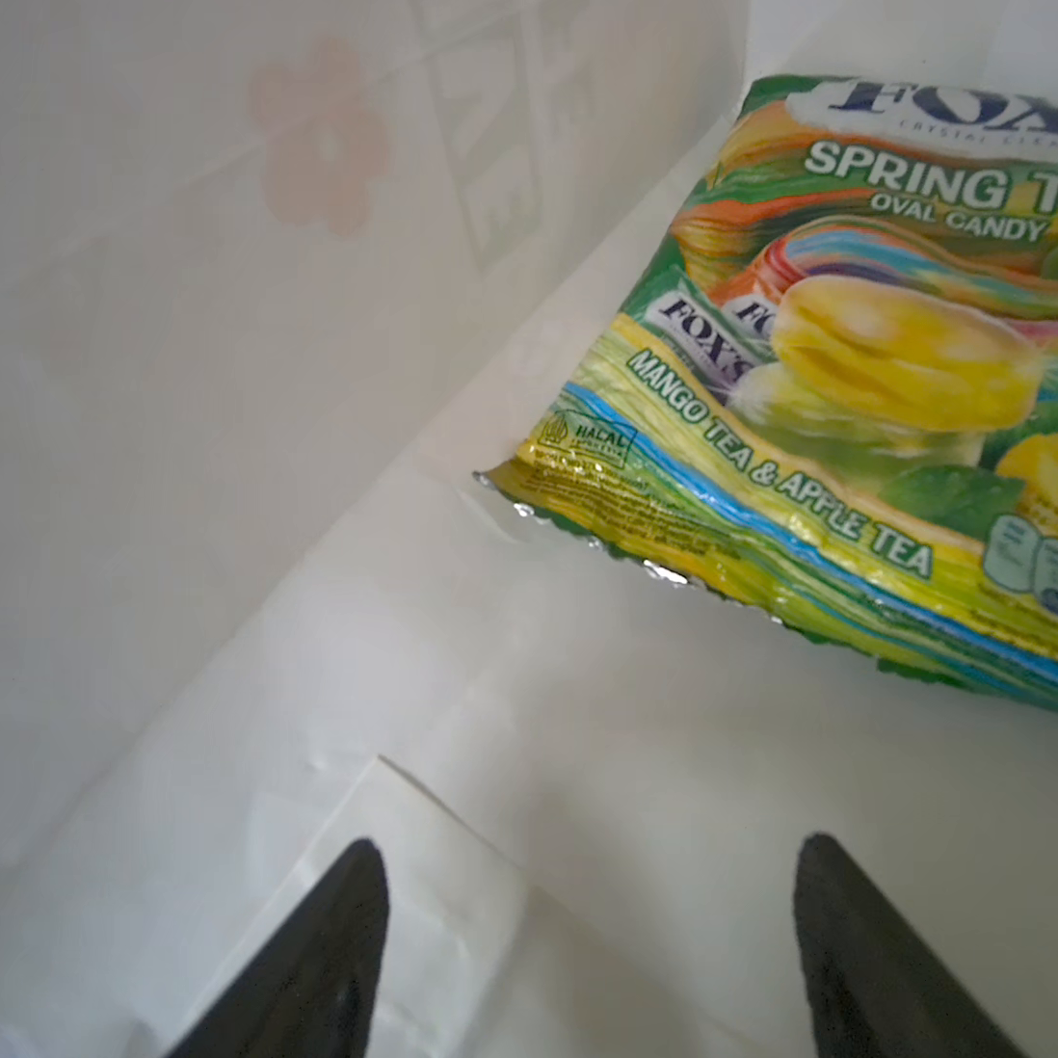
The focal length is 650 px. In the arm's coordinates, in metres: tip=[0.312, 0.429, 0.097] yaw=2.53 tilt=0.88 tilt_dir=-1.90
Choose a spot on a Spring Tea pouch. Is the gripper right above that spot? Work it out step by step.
Spring Tea pouch: at (910, 412)
Spot straight below the gripper: (632, 857)
Error right in the image ≈ 0.057 m
Error up in the image ≈ 0.075 m
Image right, in the arm's axes = (cos(yaw), sin(yaw)) = (cos(2.53), sin(2.53)) = (-0.819, 0.574)
Image up, in the arm's axes = (-sin(yaw), cos(yaw)) = (-0.574, -0.819)
Move = error right × image right + error up × image up = 0.057 × (-0.819, 0.574) + 0.075 × (-0.574, -0.819) = (-0.090, -0.029) m
New position = tip + move = (0.312, 0.429) + (-0.090, -0.029) = (0.222, 0.400) m
Distance to move = √((-0.090)² + (-0.029)²) = 0.095 m
Lined up (within 0.02 m)? 0.095 ≥ 0.02, so no
